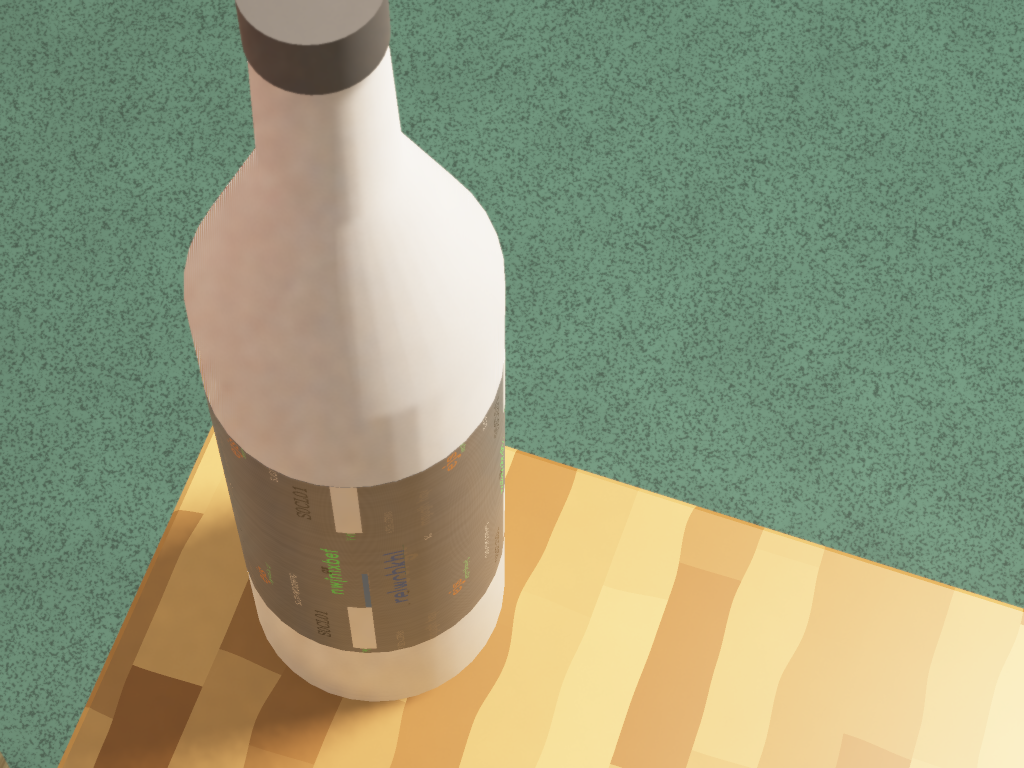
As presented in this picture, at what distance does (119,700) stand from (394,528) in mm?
150

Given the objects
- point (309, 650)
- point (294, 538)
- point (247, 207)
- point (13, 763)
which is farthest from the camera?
point (13, 763)

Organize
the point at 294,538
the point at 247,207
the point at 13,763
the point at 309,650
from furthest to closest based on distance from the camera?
the point at 13,763 → the point at 309,650 → the point at 294,538 → the point at 247,207

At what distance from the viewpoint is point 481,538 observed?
658 mm

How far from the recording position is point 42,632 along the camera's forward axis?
144.4 cm

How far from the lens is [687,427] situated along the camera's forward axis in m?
1.509

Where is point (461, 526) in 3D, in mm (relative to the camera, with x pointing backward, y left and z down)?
(-636, 13, 37)

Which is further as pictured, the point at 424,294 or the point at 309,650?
the point at 309,650

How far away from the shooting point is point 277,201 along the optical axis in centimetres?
52.2

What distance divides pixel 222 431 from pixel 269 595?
94 millimetres

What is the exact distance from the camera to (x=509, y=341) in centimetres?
153.6

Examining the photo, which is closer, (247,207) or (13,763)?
(247,207)

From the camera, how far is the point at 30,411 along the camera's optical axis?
1512 millimetres

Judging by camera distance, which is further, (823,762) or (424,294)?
(823,762)

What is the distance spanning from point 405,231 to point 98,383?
3.338 feet

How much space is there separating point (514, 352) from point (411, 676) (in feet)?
2.730

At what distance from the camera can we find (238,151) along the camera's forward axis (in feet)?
5.254

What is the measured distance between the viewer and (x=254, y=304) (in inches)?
21.38

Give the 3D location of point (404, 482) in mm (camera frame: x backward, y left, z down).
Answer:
(-592, 26, 24)

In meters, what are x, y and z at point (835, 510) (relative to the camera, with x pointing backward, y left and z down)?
(-1.483, -0.198, 0.077)

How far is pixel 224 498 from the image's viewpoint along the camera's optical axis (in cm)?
75.2

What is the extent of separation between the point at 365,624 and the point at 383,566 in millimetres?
40

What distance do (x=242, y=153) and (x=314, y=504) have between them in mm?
1026
